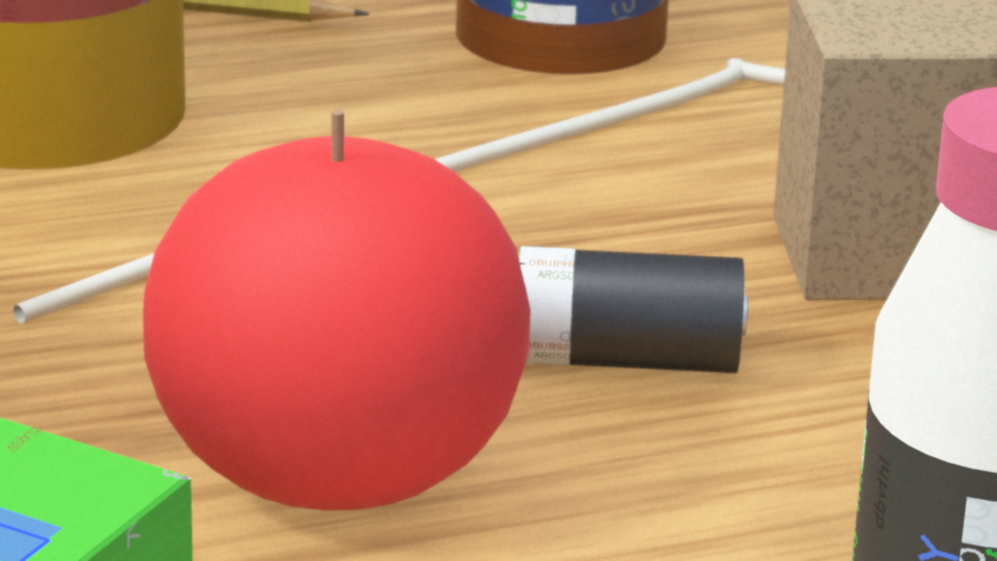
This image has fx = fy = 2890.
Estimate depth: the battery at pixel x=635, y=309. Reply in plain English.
Its depth is about 24.9 inches.

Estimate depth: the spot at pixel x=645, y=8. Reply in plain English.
Its depth is about 31.6 inches.

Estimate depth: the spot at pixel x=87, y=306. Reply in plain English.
Its depth is about 26.3 inches.

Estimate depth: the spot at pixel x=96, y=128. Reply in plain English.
Its depth is about 28.9 inches.

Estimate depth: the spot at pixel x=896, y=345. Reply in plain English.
Its depth is about 18.4 inches.

